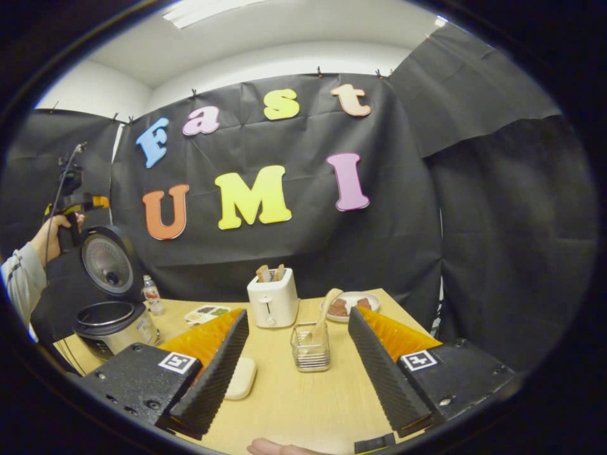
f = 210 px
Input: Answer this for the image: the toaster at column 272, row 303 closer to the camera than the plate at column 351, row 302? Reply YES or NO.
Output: YES
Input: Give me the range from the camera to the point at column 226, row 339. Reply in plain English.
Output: The point at column 226, row 339 lies at roughly 9.6 centimeters from the camera.
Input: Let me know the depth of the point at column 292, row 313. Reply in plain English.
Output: The point at column 292, row 313 appears at a camera distance of 56.3 centimeters.
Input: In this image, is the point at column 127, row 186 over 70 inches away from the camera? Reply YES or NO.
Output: NO
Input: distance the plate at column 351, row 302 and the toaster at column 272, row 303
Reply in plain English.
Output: The Euclidean distance from the plate at column 351, row 302 to the toaster at column 272, row 303 measures 28.5 centimeters.
